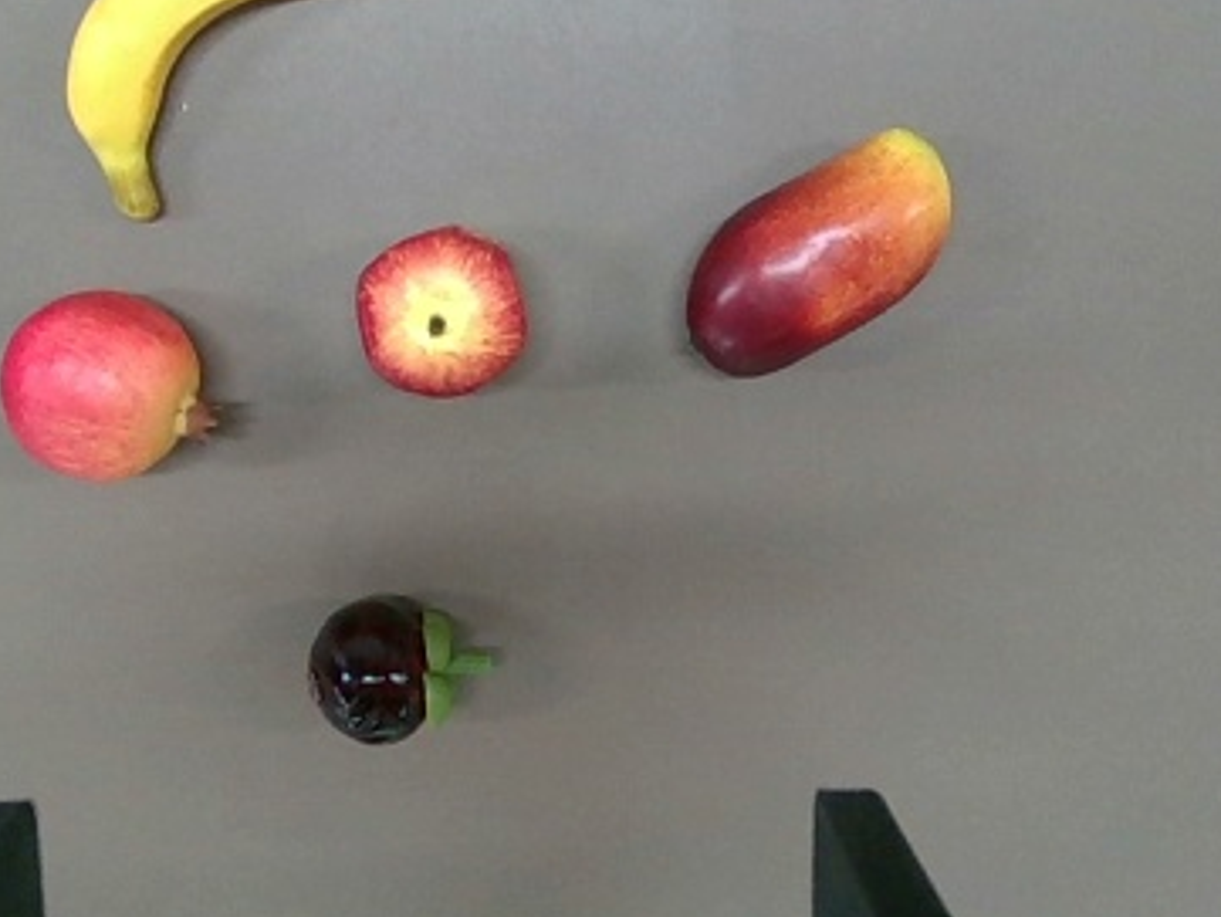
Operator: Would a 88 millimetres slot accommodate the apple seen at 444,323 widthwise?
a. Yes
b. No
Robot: a
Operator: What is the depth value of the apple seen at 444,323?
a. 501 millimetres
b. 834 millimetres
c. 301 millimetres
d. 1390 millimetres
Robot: a
